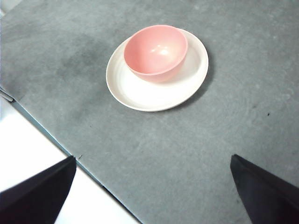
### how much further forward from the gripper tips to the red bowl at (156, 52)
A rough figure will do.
35cm.

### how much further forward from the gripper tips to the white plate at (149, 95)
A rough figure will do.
28cm.

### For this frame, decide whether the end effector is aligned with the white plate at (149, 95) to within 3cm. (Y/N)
N.

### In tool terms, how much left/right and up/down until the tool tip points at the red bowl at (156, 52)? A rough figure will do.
Right 1cm, up 3cm.

